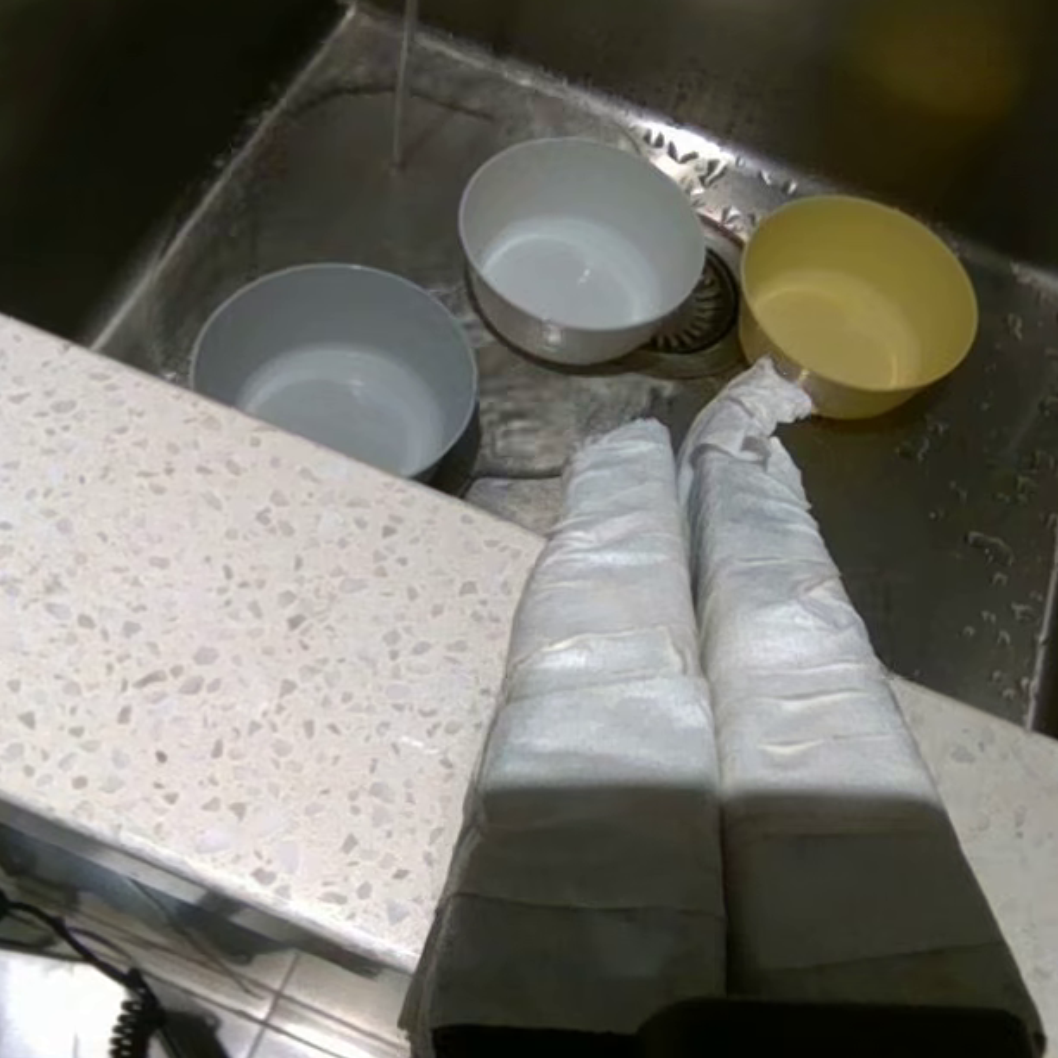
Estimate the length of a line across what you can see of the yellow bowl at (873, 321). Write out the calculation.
True span ≈ 11.8 cm
Edges: (758, 226), (941, 378)
Span in the image = √((941 − 758)² + (378 − 226)²) = 238 px
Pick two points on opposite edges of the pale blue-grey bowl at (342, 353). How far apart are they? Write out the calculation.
True span ≈ 12.3 cm
Edges: (219, 303), (475, 408)
Span in the image = √((475 − 219)² + (408 − 303)²) = 277 px
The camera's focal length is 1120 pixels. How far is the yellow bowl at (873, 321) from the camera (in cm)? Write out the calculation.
Depth = focal length × true span / span in the image = 1120 × 11.8 / 238 = 55.5 cm
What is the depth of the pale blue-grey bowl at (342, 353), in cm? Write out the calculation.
Depth = focal length × true span / span in the image = 1120 × 12.3 / 277 = 49.7 cm
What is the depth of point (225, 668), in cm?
22.9
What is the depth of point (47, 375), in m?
0.26
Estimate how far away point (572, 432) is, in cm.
54.1
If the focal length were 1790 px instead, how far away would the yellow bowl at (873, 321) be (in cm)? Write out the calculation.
Depth = focal length × true span / span in the image = 1790 × 11.8 / 238 = 88.7 cm
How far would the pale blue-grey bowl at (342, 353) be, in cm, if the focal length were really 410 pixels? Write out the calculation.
Depth = focal length × true span / span in the image = 410 × 12.3 / 277 = 18.2 cm
